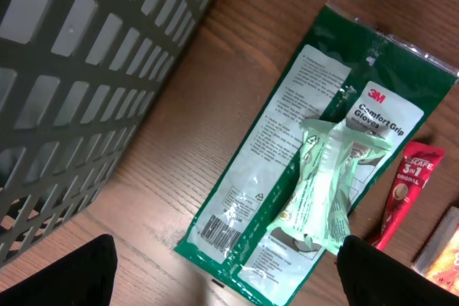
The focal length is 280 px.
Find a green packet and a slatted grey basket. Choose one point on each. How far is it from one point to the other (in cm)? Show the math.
Green packet: at (312, 220), depth ≈ 24.5 cm
Slatted grey basket: at (63, 62), depth ≈ 11.5 cm
Difference in the image plane ≈ 17.6 cm
Depth difference = 24.5 - 11.5 = 13.0 cm
Straight-line distance = √(difference in the image plane² + depth difference²) = √(17.6² + 13.0²) = 21.9 cm
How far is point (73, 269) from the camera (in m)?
0.074
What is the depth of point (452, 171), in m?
0.271
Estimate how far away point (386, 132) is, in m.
0.262
